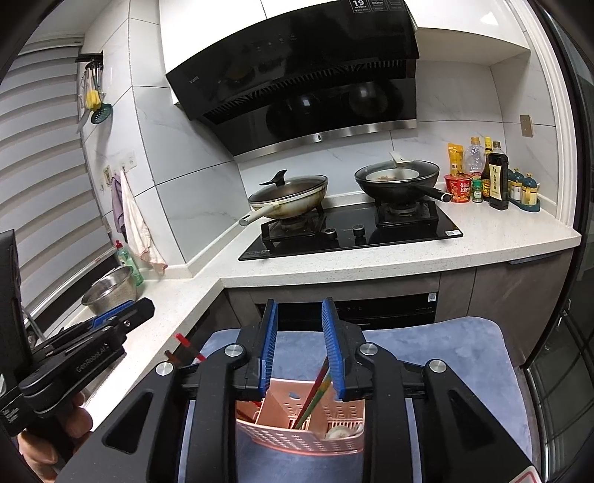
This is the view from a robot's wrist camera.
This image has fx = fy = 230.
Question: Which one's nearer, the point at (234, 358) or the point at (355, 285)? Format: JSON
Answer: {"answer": "point at (234, 358)"}

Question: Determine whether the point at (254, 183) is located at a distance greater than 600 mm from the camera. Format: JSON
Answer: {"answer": true}

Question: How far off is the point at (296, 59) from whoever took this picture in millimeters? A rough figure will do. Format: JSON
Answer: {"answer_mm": 558}

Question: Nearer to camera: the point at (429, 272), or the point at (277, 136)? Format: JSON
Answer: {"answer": "point at (429, 272)"}

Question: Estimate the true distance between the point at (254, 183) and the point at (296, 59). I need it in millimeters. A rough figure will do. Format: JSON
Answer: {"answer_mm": 714}

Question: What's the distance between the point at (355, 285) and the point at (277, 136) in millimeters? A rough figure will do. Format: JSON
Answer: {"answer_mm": 729}

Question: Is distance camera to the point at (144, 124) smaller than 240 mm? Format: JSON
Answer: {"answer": false}

